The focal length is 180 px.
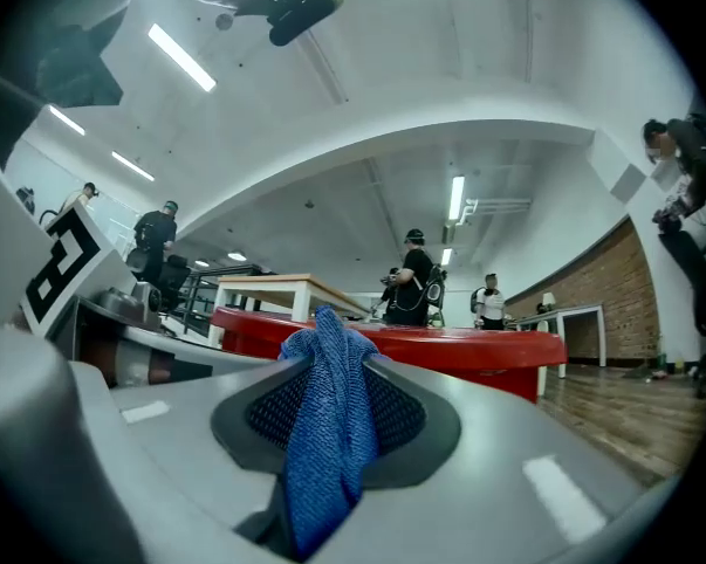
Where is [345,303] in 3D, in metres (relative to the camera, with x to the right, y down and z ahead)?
(-0.048, 0.150, 1.215)

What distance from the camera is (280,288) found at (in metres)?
0.809

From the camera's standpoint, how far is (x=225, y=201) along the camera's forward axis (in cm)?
218.5

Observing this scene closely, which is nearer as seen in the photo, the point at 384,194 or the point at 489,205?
the point at 489,205

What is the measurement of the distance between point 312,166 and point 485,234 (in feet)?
14.254

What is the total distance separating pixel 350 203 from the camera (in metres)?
3.704

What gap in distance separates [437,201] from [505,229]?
1.766m

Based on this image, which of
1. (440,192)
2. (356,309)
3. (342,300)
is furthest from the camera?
(440,192)

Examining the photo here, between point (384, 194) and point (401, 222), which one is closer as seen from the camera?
point (384, 194)

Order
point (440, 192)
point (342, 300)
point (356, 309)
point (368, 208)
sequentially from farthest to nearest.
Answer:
point (368, 208)
point (440, 192)
point (356, 309)
point (342, 300)

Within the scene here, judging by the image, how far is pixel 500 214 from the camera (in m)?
3.023

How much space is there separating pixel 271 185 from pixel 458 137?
82.20 inches

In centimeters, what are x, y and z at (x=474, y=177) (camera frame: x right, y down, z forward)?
(221.0, -183.5, 254.9)

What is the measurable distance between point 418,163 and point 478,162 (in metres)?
1.013

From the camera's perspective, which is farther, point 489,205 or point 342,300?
point 489,205

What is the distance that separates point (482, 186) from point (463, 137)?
220.7 centimetres

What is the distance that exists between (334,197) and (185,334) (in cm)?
366.1

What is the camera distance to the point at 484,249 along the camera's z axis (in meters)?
4.449

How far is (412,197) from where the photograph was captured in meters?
3.412

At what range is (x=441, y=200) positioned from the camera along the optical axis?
335.8cm

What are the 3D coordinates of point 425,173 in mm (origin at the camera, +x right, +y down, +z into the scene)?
(1341, -1942, 2789)

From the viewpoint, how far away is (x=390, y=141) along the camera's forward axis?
51.03 inches

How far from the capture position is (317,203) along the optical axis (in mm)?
3729
